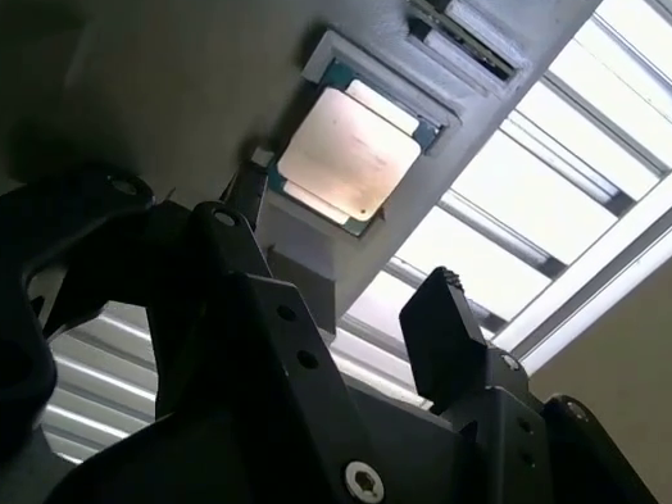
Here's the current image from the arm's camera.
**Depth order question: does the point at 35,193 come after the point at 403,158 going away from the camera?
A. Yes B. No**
B

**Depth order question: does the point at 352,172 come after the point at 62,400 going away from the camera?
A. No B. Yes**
A

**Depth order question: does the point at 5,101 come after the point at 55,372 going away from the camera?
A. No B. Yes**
B

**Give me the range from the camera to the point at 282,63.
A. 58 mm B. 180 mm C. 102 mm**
B

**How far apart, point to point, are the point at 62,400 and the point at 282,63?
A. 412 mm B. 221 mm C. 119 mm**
B

